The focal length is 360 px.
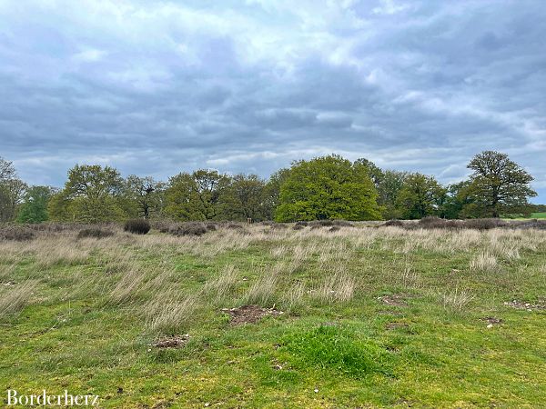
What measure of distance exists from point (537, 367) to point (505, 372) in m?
0.49

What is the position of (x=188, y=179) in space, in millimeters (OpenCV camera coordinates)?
(-12078, -3591, 51500)

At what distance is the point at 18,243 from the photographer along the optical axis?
16.6 m

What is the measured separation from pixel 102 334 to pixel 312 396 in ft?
12.1

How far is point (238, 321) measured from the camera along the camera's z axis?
20.4 feet

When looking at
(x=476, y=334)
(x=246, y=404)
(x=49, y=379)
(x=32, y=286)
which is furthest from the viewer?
(x=32, y=286)

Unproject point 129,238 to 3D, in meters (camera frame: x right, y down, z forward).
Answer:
(-7.80, 1.86, 19.53)

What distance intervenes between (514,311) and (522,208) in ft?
155

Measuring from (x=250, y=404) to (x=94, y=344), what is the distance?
2907 mm

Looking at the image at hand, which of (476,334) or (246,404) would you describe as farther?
(476,334)

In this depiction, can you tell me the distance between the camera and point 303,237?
739 inches

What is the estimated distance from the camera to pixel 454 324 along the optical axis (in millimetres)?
5973

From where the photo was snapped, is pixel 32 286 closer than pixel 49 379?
No

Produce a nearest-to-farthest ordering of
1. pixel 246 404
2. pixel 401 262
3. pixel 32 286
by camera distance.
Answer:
pixel 246 404, pixel 32 286, pixel 401 262

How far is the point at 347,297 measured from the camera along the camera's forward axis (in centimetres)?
736

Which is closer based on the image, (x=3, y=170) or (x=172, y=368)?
(x=172, y=368)

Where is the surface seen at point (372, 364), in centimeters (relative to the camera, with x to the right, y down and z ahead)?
(119, 191, 427)

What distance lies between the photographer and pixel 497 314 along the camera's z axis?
650 centimetres

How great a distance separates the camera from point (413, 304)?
714 centimetres

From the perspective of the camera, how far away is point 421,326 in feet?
18.9

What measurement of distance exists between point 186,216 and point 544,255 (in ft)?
141

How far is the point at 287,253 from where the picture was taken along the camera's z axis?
13.8 metres

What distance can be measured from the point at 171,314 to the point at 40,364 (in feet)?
6.21
